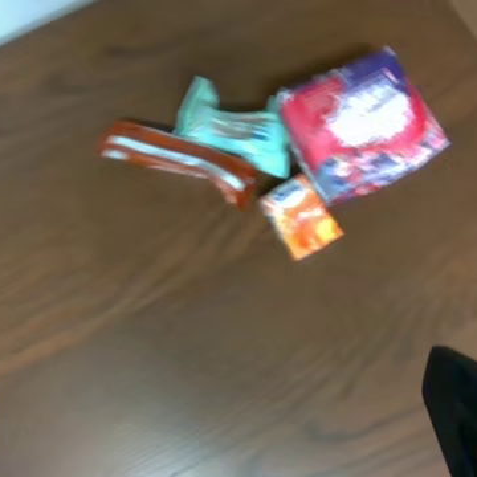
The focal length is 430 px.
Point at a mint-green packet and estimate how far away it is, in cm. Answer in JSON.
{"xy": [244, 133], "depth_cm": 43.8}
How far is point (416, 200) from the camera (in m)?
0.464
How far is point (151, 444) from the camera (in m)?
0.423
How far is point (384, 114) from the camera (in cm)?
41.8
